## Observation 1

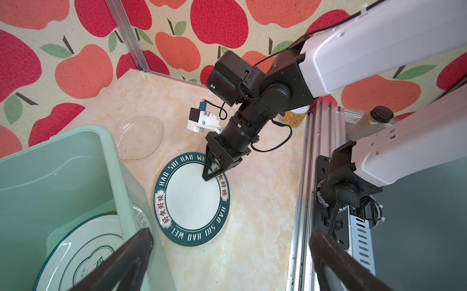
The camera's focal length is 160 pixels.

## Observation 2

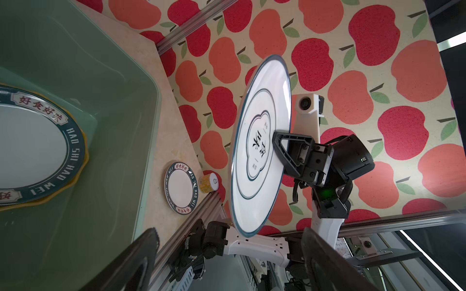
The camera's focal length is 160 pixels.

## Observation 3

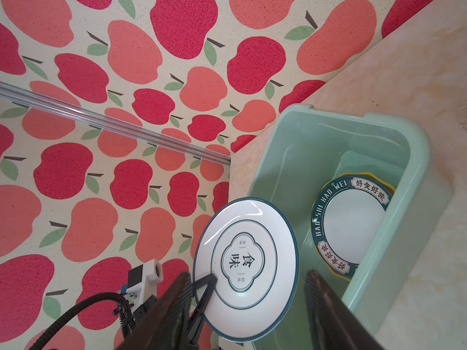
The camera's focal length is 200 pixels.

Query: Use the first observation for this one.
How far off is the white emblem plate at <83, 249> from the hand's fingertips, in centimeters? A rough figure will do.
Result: 37
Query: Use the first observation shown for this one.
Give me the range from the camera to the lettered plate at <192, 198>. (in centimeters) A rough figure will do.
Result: 38
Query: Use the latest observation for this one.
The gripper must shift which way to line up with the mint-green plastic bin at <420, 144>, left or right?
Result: right
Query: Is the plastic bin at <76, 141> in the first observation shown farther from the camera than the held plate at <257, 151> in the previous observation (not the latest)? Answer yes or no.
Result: Yes
